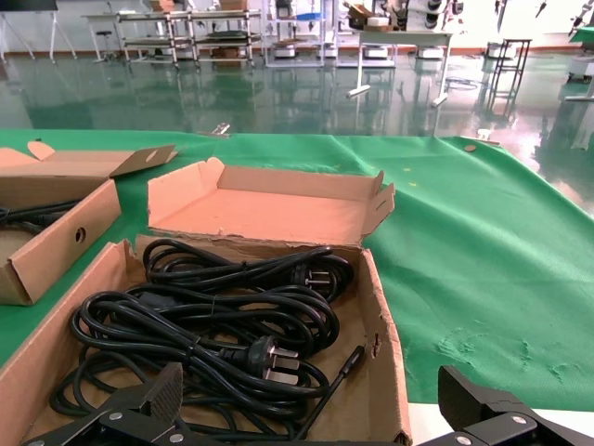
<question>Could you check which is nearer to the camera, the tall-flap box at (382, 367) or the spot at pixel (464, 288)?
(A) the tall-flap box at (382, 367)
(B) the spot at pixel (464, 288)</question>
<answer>A</answer>
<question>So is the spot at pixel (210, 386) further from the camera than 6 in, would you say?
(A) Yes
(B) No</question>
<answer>A</answer>
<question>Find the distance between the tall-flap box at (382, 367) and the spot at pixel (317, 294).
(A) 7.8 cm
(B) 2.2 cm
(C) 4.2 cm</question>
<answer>A</answer>
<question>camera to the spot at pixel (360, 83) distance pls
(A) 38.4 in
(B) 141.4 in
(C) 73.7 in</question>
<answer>B</answer>
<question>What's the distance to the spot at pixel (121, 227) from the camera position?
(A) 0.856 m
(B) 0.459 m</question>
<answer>B</answer>
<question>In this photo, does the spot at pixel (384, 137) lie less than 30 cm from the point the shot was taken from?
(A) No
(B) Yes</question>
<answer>A</answer>
